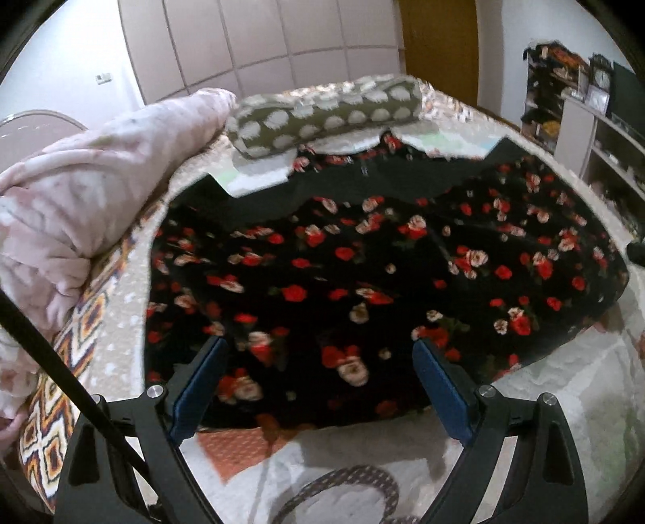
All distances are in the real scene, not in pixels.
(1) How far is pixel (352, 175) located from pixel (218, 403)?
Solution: 27 cm
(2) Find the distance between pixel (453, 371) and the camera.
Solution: 8 cm
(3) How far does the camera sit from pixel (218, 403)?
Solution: 13 cm
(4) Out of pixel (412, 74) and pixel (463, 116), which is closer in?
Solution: Pixel (463, 116)
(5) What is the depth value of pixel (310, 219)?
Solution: 22 cm
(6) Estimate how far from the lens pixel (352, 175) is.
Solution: 28 cm
